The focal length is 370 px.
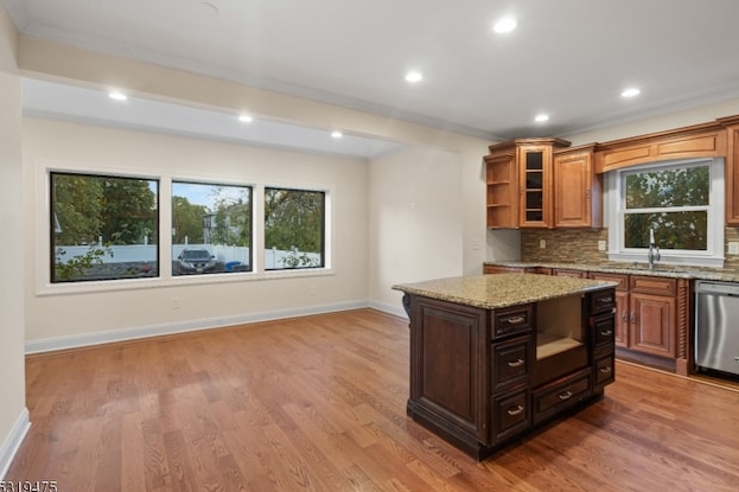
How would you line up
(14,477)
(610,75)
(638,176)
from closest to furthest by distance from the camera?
(14,477)
(610,75)
(638,176)

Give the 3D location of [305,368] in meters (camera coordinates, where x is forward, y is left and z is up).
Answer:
(3.66, 0.62, -1.19)

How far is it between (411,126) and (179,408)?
355 centimetres

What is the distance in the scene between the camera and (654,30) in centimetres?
253

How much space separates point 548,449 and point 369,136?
127 inches

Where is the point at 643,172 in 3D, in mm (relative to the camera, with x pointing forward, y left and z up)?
(4215, -3110, 834)

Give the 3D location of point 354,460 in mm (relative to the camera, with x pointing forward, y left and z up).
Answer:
(2165, 88, -1242)

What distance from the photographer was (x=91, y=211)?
4578 millimetres

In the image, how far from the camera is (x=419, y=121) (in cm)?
434

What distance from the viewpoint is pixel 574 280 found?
2.90 m

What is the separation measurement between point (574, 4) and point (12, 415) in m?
4.20

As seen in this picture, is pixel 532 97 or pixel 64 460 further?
pixel 532 97

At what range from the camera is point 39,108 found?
4.04 m

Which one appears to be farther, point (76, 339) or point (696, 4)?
point (76, 339)

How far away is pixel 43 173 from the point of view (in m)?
4.16

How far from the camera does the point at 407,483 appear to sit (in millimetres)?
1956

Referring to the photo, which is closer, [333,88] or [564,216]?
[333,88]

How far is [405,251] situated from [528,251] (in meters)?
1.81

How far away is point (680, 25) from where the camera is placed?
2.47 m

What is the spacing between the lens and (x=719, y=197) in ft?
12.0

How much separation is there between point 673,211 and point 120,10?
5.21 metres

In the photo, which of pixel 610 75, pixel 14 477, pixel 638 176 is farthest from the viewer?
pixel 638 176

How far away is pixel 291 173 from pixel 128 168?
2142 millimetres
